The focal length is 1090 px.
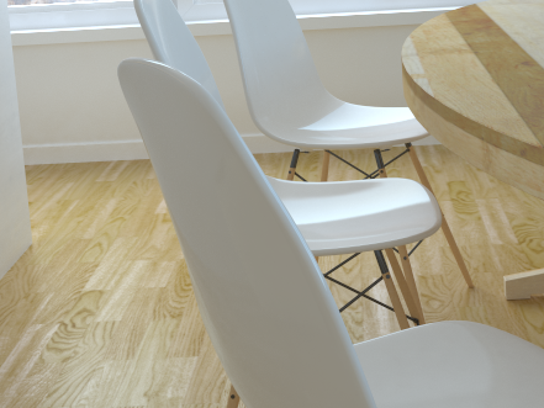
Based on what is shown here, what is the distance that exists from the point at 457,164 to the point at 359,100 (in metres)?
0.52

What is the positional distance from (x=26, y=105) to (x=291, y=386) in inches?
141

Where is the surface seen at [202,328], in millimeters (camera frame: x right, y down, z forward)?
(-167, 300, 2739)

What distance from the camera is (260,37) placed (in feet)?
8.84

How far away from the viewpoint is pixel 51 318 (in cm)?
287

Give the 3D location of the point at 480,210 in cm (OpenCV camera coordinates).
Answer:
(66, 2, 349)

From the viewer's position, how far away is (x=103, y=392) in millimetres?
2445

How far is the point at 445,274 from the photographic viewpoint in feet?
9.74

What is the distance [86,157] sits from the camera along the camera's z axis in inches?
176

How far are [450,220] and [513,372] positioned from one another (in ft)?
6.88

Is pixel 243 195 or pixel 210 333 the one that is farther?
pixel 210 333

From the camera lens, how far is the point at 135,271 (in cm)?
317

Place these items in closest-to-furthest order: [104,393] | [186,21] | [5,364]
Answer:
[104,393]
[5,364]
[186,21]

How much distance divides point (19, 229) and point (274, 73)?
3.52 ft

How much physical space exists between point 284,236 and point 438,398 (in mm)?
478

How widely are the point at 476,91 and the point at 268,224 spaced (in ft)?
2.65

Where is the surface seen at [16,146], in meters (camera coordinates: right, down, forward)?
(-0.77, -0.18, 3.35)

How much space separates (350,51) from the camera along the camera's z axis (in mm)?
4274

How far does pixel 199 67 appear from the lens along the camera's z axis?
2.05m

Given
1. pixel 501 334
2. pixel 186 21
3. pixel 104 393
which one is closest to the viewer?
pixel 501 334

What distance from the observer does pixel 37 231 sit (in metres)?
3.61

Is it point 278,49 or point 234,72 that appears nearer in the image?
point 278,49

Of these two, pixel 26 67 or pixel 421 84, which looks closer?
pixel 421 84
